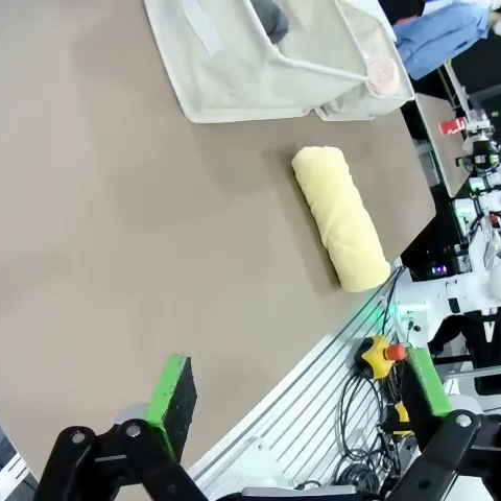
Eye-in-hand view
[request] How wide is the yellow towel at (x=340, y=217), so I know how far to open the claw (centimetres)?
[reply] Around 7 cm, I'd say.
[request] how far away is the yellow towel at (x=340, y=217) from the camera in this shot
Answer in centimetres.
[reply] Approximately 52 cm.
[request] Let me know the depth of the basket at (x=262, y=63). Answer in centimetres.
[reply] Maybe 35 cm.
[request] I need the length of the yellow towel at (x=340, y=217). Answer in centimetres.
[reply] Around 22 cm long.
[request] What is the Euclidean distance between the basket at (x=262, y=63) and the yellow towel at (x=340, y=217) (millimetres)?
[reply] It comes to 247 mm.
